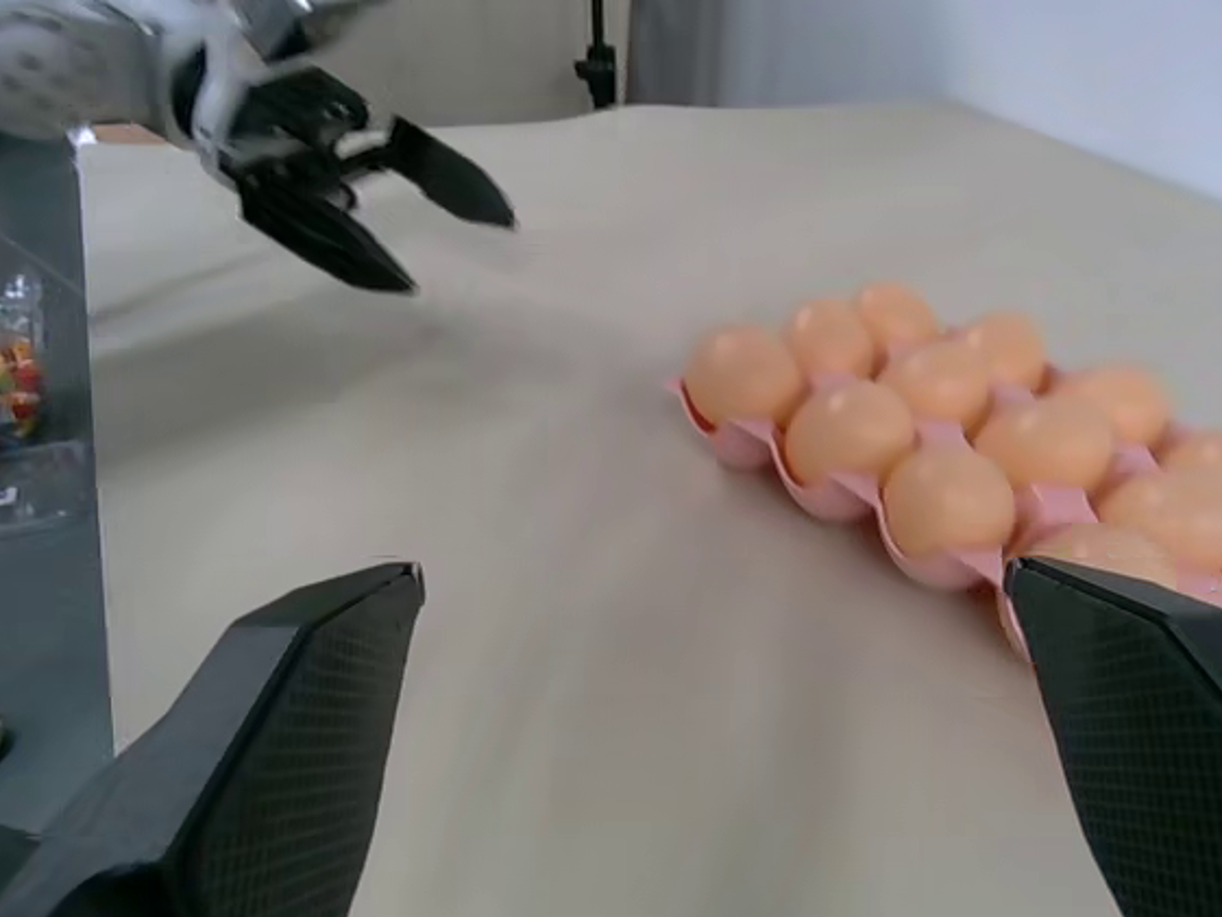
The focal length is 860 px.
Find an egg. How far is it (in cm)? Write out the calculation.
Position in the image: (854, 425)
Opposite edges: (785, 438), (912, 425)
Size in the image = √((912 - 785)² + (438 - 425)²) = 128 px
True size ≈ 4.3 cm
Depth = focal length × true size / size in the image = 860 × 4.3 / 128 = 28.9 cm
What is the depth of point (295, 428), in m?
0.34
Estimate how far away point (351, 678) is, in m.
0.08
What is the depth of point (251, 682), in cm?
6.7
